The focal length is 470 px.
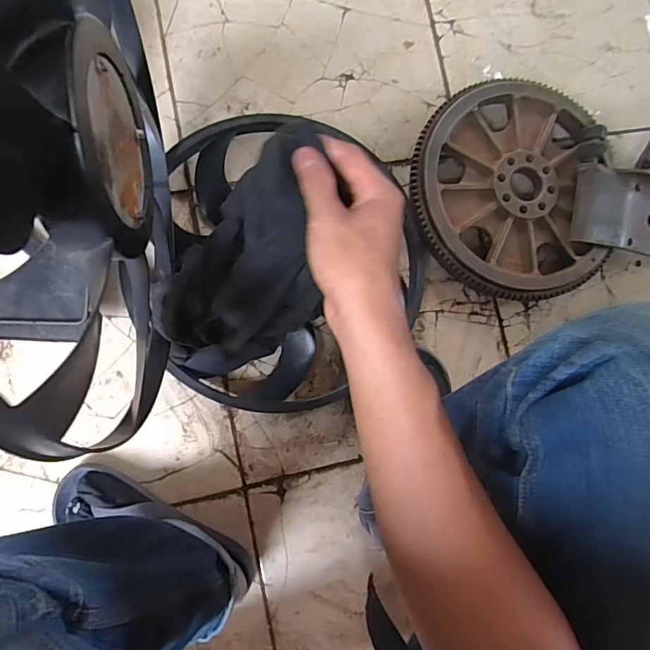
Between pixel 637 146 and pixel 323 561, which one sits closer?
pixel 323 561

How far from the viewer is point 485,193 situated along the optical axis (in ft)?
2.146

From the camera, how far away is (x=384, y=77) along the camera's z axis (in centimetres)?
69.4

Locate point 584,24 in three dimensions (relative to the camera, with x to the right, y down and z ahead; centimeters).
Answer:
(40.4, -46.9, 73.2)

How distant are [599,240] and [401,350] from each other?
52.2 centimetres

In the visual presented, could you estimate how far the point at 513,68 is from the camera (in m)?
0.709

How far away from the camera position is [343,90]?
68.2 centimetres

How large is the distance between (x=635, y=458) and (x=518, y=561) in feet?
0.288

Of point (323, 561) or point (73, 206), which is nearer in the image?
point (73, 206)

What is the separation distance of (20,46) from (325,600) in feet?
2.142

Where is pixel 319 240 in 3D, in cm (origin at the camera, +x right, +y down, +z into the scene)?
(-0.3, -5.2, 28.8)

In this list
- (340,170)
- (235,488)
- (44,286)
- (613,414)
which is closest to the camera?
(613,414)

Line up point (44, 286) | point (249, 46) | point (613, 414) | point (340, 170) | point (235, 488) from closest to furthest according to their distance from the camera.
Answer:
point (613, 414)
point (340, 170)
point (44, 286)
point (235, 488)
point (249, 46)

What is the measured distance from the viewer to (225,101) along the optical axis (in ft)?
2.157

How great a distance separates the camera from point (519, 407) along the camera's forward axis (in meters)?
0.290

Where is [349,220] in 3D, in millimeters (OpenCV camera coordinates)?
(15, -64, 288)

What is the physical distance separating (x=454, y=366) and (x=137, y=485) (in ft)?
1.457

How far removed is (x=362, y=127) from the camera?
2.225ft

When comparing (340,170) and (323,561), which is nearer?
(340,170)

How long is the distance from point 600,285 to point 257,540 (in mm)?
615

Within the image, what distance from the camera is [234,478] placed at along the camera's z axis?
1.992 feet

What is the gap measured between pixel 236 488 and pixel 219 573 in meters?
0.132

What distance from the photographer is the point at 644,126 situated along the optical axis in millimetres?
710
